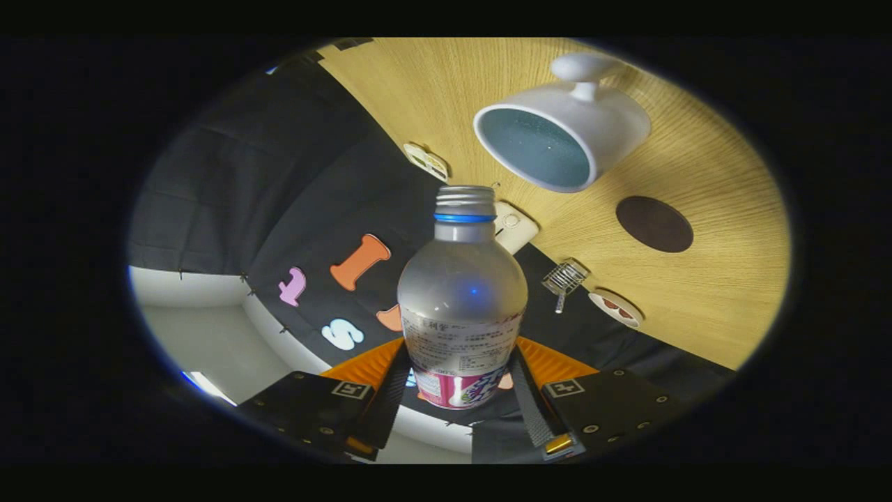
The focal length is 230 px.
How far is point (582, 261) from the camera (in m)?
0.46
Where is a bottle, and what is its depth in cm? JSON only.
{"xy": [463, 281], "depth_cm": 9.4}
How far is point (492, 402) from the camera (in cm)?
94.0
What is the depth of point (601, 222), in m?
0.28
